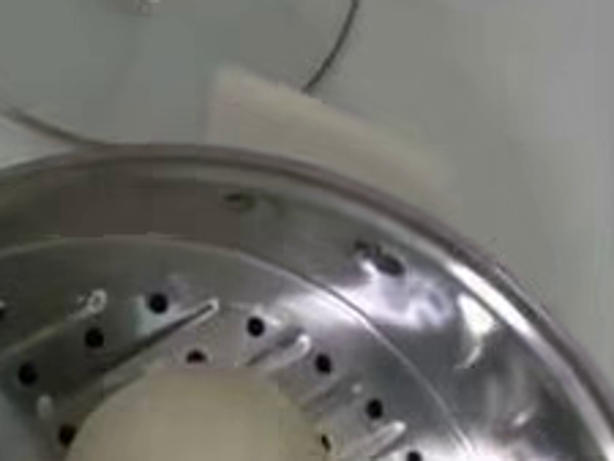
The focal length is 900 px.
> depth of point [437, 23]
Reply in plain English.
546 mm or so.
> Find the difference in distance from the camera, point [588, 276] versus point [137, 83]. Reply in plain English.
Looks like 99 mm.
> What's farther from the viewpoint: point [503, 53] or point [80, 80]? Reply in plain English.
Probably point [503, 53].
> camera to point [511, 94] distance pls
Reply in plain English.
Approximately 557 mm.
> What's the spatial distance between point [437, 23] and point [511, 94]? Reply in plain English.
I'd say 60 mm.
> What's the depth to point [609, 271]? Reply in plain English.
559 mm.
